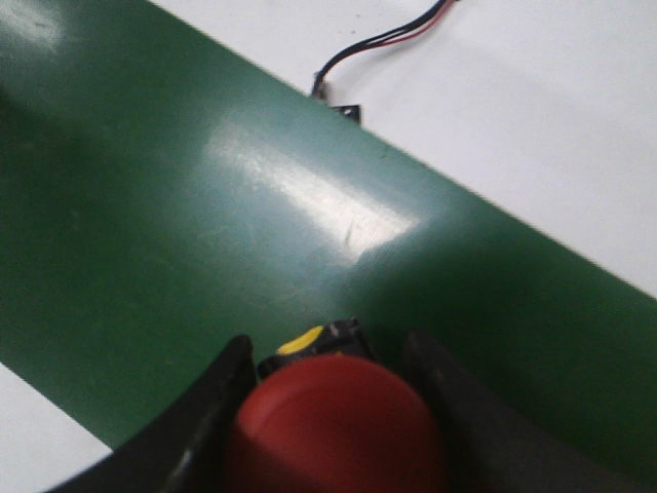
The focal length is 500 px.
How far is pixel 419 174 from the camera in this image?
7.01 inches

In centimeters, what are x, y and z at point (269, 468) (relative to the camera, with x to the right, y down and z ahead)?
(-0.9, 3.6, 7.9)

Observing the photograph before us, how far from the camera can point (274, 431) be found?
81 millimetres

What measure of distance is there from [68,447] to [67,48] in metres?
0.197

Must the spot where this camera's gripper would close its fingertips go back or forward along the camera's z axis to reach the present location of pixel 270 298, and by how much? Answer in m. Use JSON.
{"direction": "forward", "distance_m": 0.068}

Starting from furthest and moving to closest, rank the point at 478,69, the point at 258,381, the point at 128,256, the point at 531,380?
the point at 478,69 > the point at 128,256 > the point at 531,380 > the point at 258,381

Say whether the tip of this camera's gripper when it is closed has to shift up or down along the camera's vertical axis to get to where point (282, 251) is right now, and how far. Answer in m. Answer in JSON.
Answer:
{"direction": "up", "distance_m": 0.026}

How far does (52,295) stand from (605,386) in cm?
20.1

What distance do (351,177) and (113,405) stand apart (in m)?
0.123

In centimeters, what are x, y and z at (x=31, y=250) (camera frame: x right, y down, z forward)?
(-11.7, 0.6, 20.2)

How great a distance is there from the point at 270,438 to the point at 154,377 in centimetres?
12.2

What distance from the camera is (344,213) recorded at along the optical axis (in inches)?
7.16

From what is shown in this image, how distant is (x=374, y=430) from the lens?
80 mm

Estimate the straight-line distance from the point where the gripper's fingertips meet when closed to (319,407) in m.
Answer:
0.035

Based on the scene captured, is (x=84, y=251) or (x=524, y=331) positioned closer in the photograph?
(x=524, y=331)

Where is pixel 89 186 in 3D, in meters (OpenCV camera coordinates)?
(-0.092, -0.019, 0.200)

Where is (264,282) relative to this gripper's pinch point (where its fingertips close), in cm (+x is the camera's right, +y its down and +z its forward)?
(-2.5, -1.4, 6.8)

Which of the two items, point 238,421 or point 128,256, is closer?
point 238,421

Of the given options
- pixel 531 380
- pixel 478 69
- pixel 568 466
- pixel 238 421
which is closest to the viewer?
pixel 568 466

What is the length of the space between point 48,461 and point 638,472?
0.884 ft

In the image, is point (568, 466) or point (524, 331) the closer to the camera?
point (568, 466)

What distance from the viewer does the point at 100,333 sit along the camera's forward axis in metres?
0.193

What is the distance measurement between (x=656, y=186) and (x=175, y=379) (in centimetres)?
22.3

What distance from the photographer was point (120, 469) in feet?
0.217

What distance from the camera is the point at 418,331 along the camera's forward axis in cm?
11.5

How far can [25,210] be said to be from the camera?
0.204 metres

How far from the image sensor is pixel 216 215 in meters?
0.189
